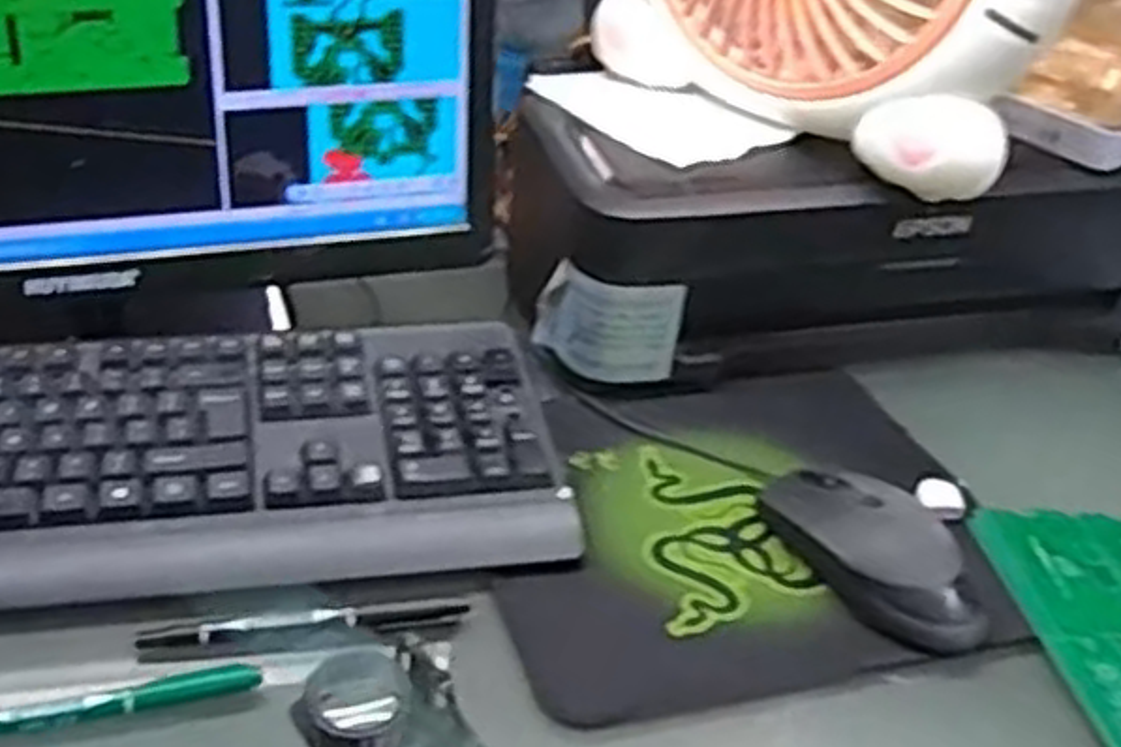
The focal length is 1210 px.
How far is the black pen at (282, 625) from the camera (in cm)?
51.8
